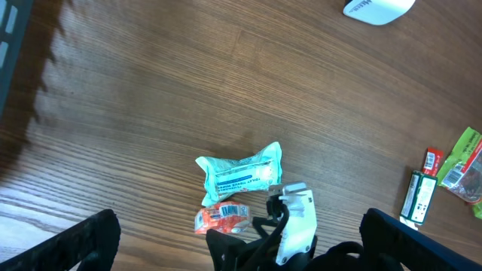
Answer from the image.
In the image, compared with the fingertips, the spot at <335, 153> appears higher.
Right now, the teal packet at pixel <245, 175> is 9 inches from the gripper tips.
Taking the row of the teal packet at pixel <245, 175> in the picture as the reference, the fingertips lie below it.
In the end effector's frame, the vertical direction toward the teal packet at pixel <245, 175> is down.
